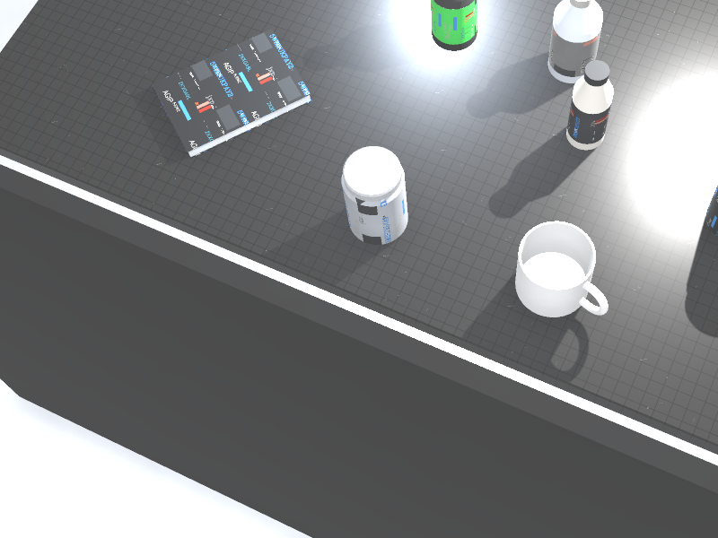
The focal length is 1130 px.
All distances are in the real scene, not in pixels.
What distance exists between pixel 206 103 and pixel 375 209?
13.22 inches

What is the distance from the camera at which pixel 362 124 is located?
5.090ft

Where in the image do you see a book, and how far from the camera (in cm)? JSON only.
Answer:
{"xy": [232, 93], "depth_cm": 156.8}

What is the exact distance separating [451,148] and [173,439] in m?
0.63

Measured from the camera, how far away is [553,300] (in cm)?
136.2

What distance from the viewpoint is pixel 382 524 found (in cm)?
154.8

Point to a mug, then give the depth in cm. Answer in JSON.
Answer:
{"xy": [557, 267], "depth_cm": 143.2}

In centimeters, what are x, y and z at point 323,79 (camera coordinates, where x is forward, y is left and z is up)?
(158.9, 5.0, 26.6)

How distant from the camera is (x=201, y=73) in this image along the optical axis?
1587 mm

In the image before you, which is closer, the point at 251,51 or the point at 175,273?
the point at 175,273

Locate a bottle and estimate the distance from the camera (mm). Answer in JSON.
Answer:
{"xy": [590, 107], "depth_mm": 1415}

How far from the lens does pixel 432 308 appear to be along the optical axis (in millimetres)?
1425

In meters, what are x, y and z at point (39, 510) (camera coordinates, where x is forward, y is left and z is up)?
(2.018, 0.570, -0.431)

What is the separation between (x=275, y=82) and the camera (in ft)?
5.15

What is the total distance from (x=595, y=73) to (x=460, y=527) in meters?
0.57

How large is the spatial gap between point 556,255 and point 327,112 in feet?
1.24

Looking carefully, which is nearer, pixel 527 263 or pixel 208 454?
pixel 527 263

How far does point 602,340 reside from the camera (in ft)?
4.56

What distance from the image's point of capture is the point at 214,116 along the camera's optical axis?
155.5 centimetres

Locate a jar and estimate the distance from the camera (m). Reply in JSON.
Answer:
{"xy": [375, 195], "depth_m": 1.355}

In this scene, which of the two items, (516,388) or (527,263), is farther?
(527,263)
